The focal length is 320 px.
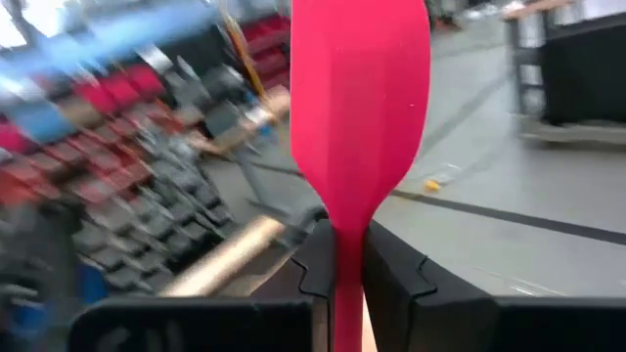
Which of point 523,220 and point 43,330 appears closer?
point 43,330

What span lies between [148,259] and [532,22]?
2.79 metres

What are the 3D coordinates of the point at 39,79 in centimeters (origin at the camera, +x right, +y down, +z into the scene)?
(-163.9, -59.3, 187.3)

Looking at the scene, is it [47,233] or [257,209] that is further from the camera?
[257,209]

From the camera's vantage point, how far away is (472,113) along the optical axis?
121.35 inches

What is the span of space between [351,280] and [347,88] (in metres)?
0.06

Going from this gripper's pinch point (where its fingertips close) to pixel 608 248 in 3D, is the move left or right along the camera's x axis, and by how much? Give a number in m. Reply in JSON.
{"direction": "right", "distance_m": 1.258}

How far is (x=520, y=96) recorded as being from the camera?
2050 millimetres

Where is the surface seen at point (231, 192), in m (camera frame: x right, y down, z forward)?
(-0.918, 0.142, 3.492)

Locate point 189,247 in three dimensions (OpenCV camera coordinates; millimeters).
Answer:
(-910, 498, 2294)

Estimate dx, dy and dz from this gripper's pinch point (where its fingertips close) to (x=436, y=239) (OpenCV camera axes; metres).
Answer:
(0.692, 0.326, 1.715)

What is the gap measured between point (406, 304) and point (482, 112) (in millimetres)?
3413

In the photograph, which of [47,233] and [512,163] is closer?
[47,233]

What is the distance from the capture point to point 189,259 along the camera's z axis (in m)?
2.31

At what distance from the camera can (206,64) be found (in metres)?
2.89

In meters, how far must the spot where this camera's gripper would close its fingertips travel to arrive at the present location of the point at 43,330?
0.49

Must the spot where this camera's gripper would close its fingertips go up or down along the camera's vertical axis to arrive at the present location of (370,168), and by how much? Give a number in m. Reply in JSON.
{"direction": "up", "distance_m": 0.021}

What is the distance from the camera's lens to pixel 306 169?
0.09 meters

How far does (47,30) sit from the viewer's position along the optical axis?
2.24 meters

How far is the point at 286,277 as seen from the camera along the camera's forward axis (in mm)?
66

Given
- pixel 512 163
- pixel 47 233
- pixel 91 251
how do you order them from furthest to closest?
pixel 512 163, pixel 91 251, pixel 47 233

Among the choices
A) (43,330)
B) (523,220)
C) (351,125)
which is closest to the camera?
(351,125)

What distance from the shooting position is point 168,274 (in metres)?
2.23

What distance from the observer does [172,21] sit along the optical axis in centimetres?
269.9

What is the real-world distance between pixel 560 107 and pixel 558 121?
94 mm

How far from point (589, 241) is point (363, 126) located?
1845mm

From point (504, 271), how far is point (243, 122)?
199.0 centimetres
